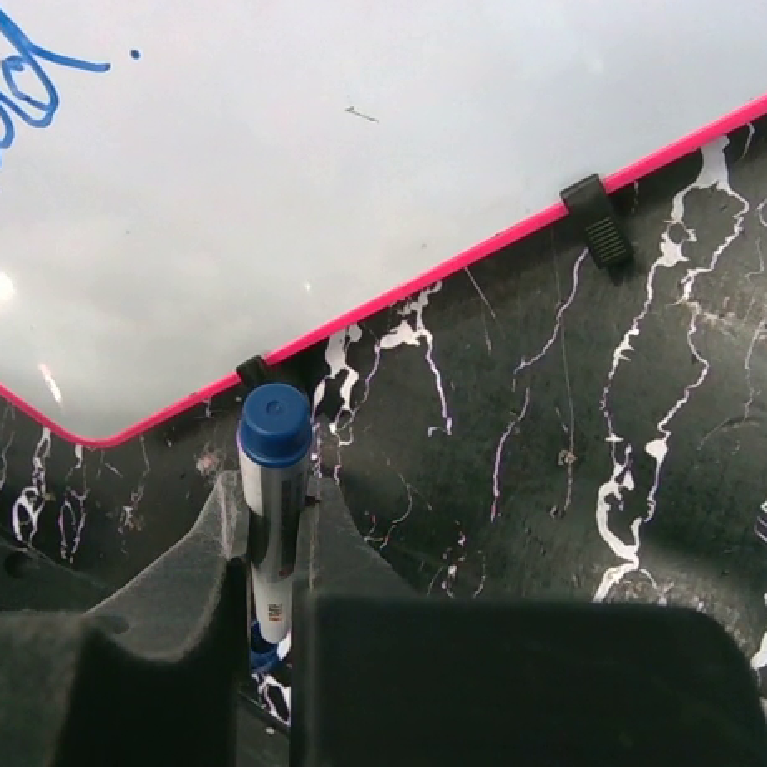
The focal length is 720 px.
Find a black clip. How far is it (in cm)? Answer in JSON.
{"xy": [586, 198], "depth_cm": 23.6}
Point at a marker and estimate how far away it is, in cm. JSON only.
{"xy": [274, 430], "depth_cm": 10.0}
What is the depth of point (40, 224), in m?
0.282
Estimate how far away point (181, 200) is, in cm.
26.5
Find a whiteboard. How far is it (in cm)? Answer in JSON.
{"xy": [122, 186], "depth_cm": 26.4}
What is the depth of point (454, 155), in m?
0.239
